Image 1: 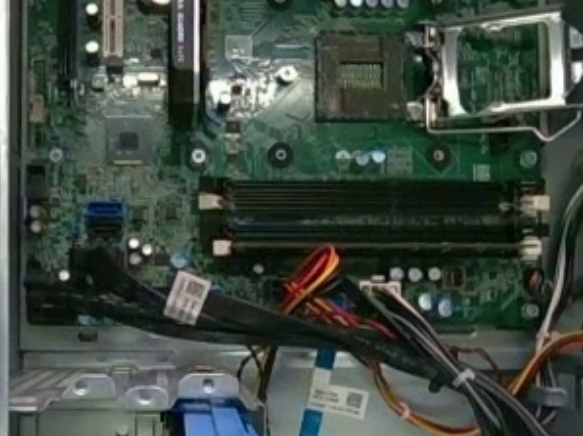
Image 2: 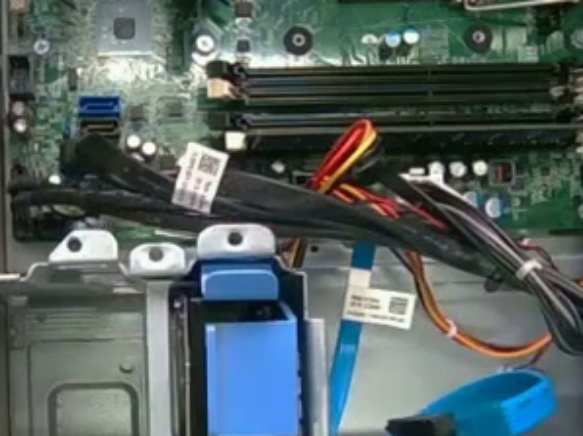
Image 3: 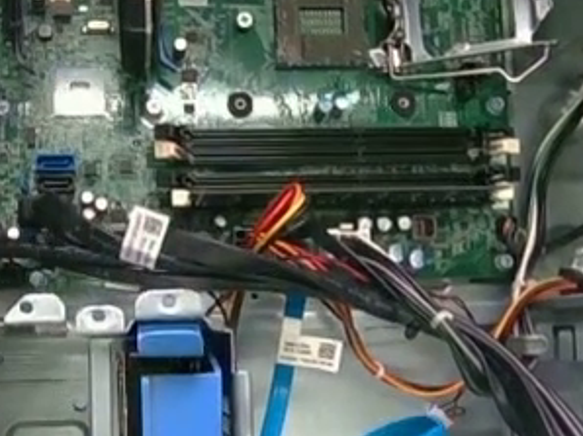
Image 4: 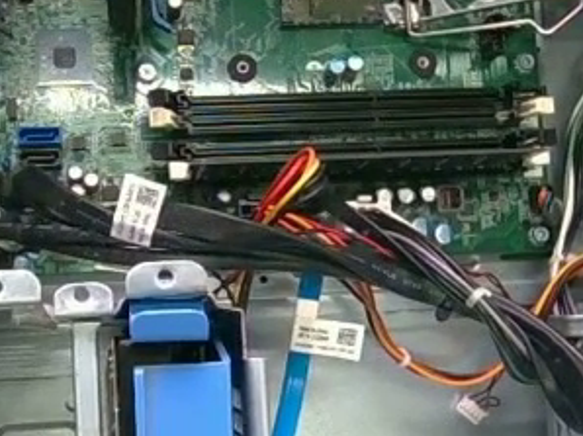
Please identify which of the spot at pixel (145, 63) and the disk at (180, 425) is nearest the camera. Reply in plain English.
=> Looking at the spot at pixel (145, 63) and the disk at (180, 425), what sits nearer the lens is the disk at (180, 425).
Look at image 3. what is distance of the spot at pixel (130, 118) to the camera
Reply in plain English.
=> The depth of the spot at pixel (130, 118) is 0.341 m.
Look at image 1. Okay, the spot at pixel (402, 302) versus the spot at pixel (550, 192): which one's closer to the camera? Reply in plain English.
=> The nearer to the camera, of the spot at pixel (402, 302) and the spot at pixel (550, 192), is the spot at pixel (402, 302).
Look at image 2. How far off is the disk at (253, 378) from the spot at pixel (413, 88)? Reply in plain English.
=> The vector from the spot at pixel (413, 88) to the disk at (253, 378) has a length of 0.184 m.
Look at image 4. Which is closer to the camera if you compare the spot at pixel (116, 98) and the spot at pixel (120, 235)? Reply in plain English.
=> Of the spot at pixel (116, 98) and the spot at pixel (120, 235), nearest the camera position is the spot at pixel (120, 235).
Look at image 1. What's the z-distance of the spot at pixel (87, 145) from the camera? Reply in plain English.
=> The spot at pixel (87, 145) has a depth from the camera of 0.356 m.
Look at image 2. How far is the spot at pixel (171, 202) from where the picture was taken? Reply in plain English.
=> The camera sees the spot at pixel (171, 202) at a depth of 0.250 m.
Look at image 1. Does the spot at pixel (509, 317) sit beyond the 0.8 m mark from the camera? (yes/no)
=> no
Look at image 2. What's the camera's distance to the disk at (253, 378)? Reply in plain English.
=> Seen from the camera, the disk at (253, 378) lies at a depth of 0.173 m.
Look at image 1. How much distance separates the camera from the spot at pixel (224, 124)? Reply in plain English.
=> In camera coordinates, the spot at pixel (224, 124) has a depth of 0.369 m.
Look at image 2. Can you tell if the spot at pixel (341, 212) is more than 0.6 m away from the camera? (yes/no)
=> no
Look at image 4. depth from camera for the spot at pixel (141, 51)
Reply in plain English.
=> Relative to the camera, the spot at pixel (141, 51) sits at a depth of 0.313 m.
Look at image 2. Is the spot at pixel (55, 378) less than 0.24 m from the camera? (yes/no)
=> no
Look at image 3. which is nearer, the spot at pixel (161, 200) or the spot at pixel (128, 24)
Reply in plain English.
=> Looking at the spot at pixel (161, 200) and the spot at pixel (128, 24), the camera sits closer to the spot at pixel (128, 24).
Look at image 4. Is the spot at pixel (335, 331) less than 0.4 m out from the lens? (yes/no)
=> yes
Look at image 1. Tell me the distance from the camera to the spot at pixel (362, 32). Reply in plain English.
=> The camera sees the spot at pixel (362, 32) at a depth of 0.385 m.
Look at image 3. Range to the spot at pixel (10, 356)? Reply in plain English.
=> In camera coordinates, the spot at pixel (10, 356) has a depth of 0.328 m.
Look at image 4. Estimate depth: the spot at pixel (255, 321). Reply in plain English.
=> The z-distance from the camera to the spot at pixel (255, 321) is 0.317 m.
